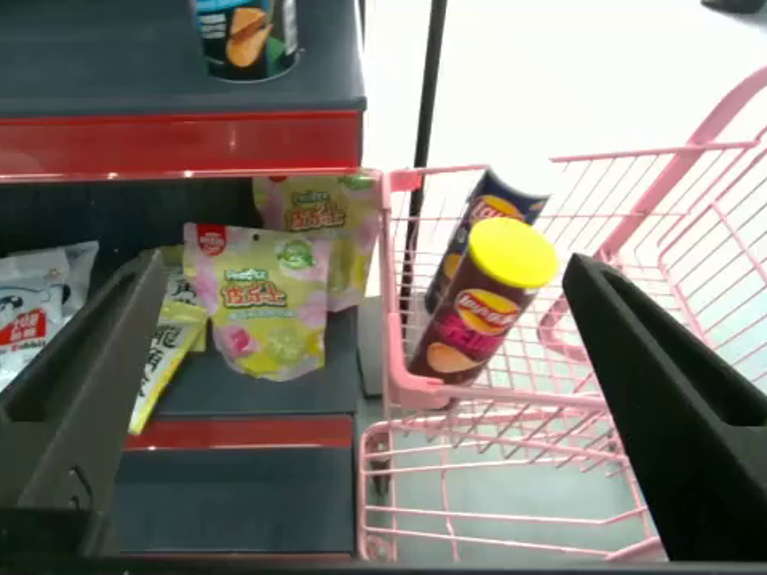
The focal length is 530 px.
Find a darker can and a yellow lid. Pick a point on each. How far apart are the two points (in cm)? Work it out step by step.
Darker can: at (248, 26), depth ≈ 31.5 cm
Yellow lid: at (510, 249), depth ≈ 39.4 cm
Offset across the image ≈ 22.7 cm
Depth offset = 39.4 - 31.5 = 7.9 cm
Total distance = sqrt(offset across the image^2 + depth offset^2) = sqrt(22.7^2 + 7.9^2) = 24.0 cm
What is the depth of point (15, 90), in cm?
34.9
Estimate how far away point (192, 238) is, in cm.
59.7
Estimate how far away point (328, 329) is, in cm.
72.5
